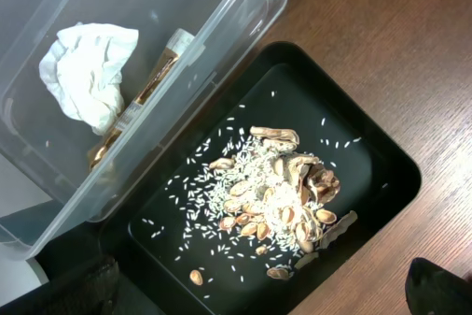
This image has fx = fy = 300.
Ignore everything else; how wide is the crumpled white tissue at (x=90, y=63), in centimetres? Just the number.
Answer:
8.1
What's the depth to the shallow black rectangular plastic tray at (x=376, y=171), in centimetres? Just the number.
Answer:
30.1
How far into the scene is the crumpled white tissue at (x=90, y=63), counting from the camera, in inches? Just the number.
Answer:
10.8
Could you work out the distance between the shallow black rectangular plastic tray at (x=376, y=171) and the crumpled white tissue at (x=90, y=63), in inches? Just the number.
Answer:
11.4
